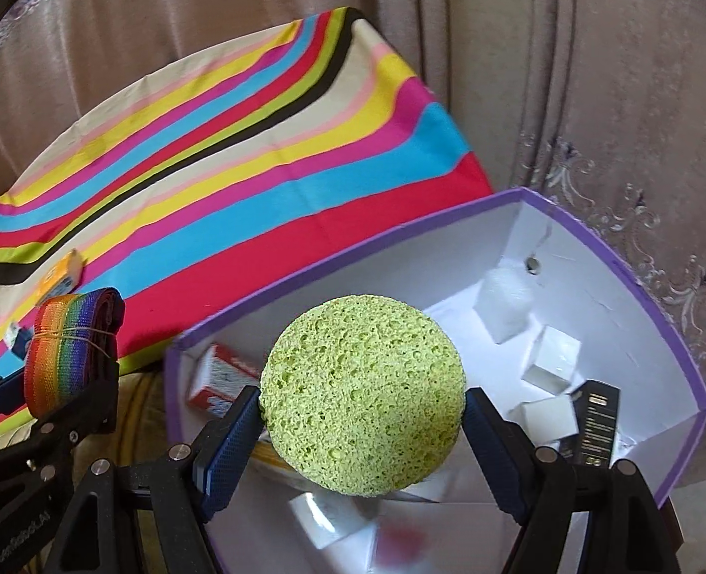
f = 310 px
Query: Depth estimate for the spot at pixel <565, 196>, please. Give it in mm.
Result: It's 701 mm away.
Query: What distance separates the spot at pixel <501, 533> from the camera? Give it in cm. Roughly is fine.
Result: Maybe 14 cm.
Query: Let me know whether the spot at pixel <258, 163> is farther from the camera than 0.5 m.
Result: nope
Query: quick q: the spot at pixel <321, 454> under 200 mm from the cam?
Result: yep
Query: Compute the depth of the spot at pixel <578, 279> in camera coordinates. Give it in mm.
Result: Its depth is about 208 mm.
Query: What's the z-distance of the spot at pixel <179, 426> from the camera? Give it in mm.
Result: About 145 mm.
